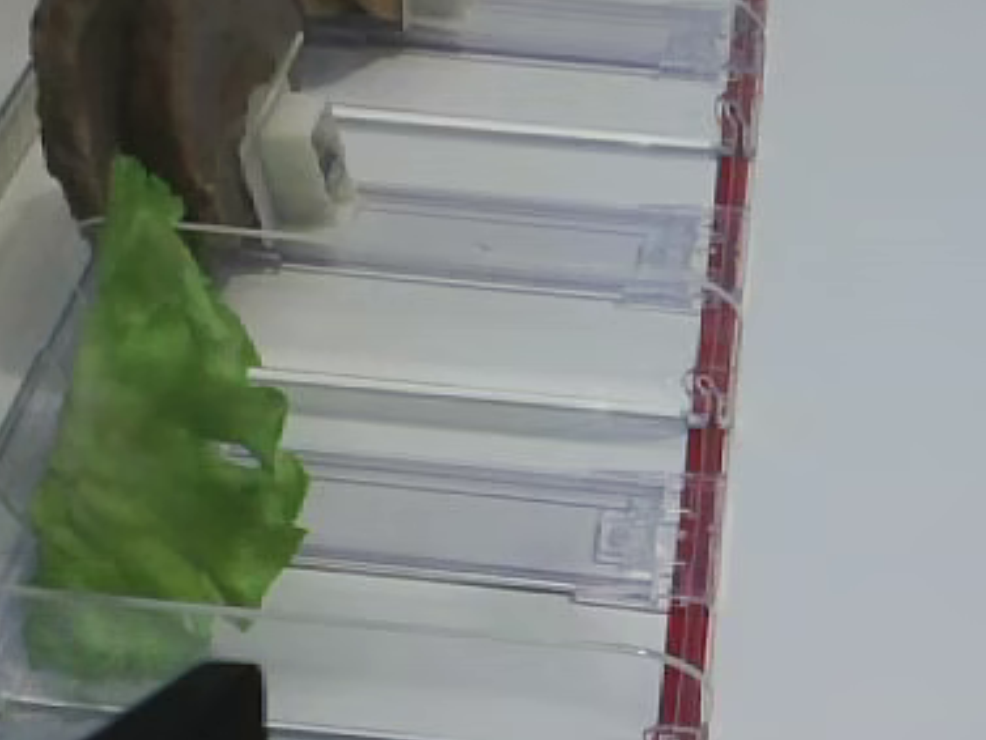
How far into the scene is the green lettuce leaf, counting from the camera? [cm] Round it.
28 centimetres
